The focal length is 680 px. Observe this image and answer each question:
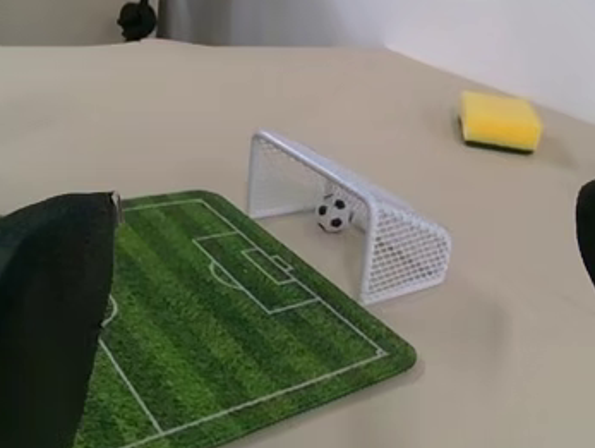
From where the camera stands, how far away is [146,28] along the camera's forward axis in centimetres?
123.3

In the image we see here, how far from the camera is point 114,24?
1.252 meters

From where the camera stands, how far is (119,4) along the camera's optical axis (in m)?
1.239

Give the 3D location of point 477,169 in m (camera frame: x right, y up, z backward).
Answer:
(0.150, 0.046, -0.557)

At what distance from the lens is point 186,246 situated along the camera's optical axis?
0.360 m

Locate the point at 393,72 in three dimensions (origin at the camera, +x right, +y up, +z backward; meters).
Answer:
(0.124, 0.195, -0.859)

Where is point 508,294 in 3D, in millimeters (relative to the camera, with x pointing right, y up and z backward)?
(113, -37, -361)

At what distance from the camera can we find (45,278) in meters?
0.076

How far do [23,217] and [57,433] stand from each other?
2.5 cm

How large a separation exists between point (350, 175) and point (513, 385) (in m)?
0.124

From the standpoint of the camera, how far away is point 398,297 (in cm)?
34.5

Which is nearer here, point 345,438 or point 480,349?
point 345,438

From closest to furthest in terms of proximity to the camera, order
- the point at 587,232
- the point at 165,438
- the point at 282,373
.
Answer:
the point at 587,232, the point at 165,438, the point at 282,373

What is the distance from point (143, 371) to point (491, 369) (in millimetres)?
147

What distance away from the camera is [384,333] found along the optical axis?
0.310 meters

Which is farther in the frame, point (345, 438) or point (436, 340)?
point (436, 340)

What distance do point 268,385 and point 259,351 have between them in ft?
0.071

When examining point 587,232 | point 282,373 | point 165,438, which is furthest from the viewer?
point 282,373

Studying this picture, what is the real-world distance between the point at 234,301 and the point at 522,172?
33.7 cm

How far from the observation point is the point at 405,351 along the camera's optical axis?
29.9 centimetres

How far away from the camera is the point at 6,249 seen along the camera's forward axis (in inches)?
2.92

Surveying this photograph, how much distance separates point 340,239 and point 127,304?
0.456 ft

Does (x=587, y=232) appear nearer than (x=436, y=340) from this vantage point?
Yes
